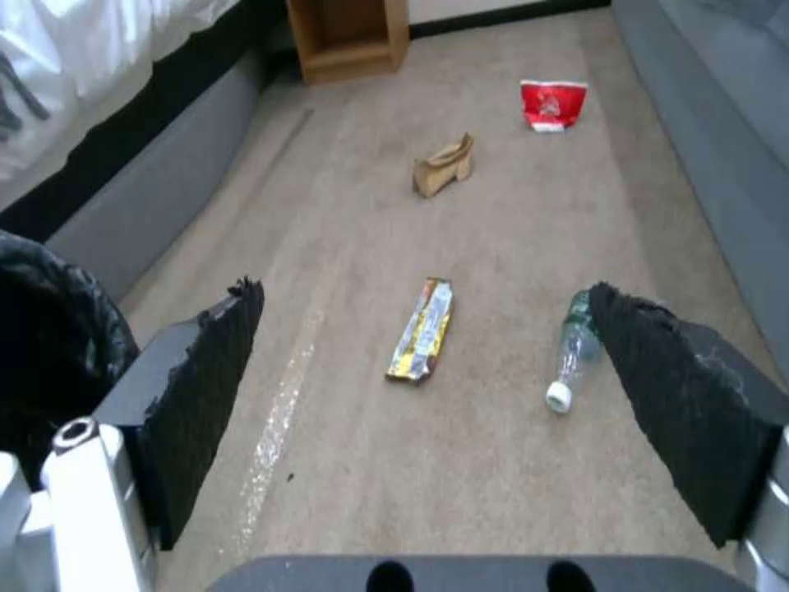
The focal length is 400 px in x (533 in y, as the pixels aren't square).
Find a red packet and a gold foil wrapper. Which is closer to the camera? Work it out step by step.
Red packet: pixel (551, 104), depth ≈ 104.4 cm
Gold foil wrapper: pixel (414, 358), depth ≈ 66.0 cm
Compare the depths: 66.0 < 104.4
Closer to the camera: gold foil wrapper
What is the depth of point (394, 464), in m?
0.568
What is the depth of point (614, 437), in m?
0.531
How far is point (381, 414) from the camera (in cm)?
62.4
